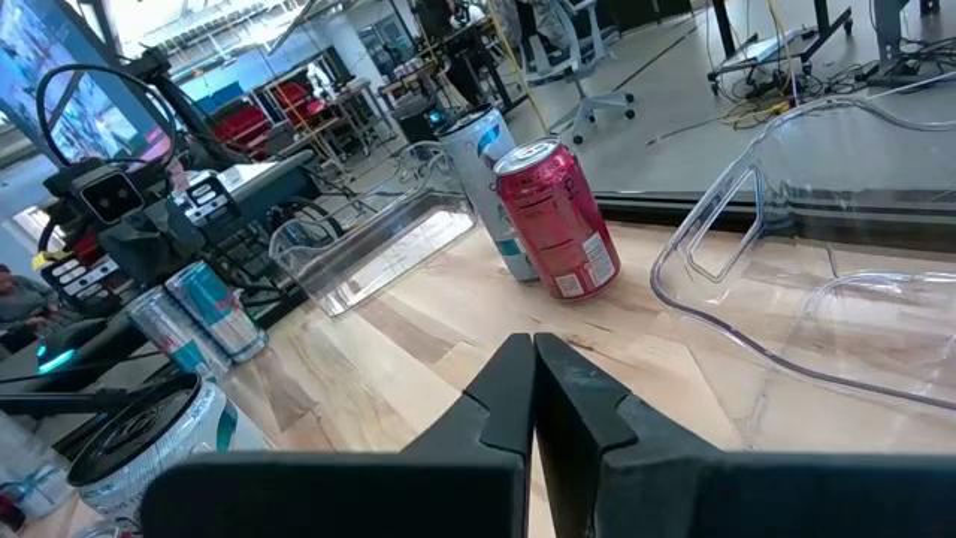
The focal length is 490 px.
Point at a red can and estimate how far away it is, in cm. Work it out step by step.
Position in the image: (545, 195)
Edge pixels: (522, 145), (596, 294)
Span in pixels = sqrt((596 - 522)^2 + (294 - 145)^2) = 166 px
Physical span: about 12.9 cm
Depth = focal length * physical span / span in pixels = 490 * 12.9 / 166 = 38.1 cm
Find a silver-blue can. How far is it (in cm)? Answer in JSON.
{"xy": [197, 286], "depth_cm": 59.8}
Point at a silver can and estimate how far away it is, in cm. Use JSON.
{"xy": [157, 314], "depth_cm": 57.5}
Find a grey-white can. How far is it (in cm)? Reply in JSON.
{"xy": [184, 420], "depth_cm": 18.5}
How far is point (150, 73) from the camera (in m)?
1.208
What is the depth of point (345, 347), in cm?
52.9
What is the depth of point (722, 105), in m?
2.755
